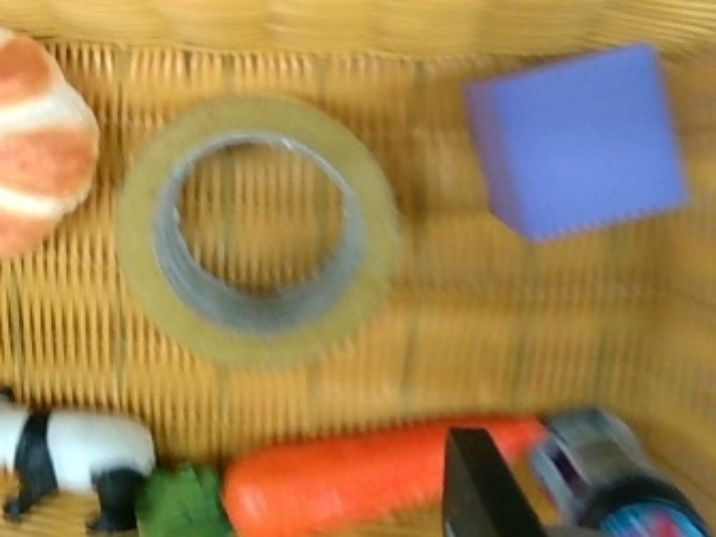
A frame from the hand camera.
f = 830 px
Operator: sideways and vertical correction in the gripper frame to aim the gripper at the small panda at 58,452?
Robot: Move 7.5 centimetres to the left and 8.2 centimetres down.
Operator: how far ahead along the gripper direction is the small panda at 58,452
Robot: 19.3 centimetres from the fingertips.
